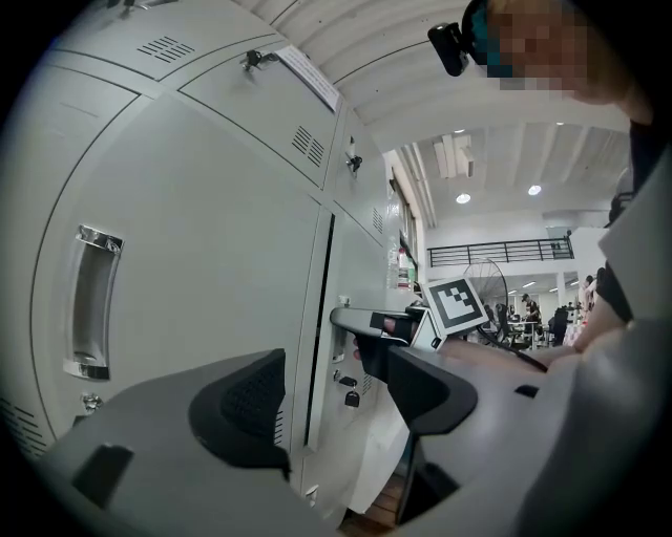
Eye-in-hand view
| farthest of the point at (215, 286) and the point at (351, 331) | the point at (351, 331) |
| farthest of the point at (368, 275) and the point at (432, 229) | the point at (432, 229) |
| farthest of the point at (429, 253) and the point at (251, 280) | the point at (429, 253) |
